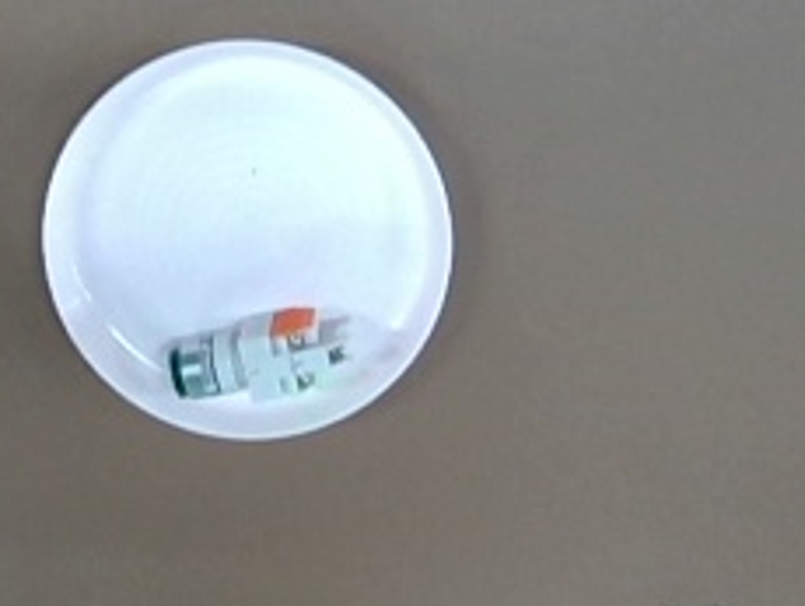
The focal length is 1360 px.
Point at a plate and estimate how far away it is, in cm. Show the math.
Position in the image: (243, 176)
Opposite edges: (43, 241), (449, 241)
Span in pixels = 449 - 43 = 406 px
Physical span: about 18.5 cm
Depth = focal length * physical span / span in pixels = 1360 * 18.5 / 406 = 62.0 cm
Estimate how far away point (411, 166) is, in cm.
61.6
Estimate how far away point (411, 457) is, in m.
0.648
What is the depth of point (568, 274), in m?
0.631
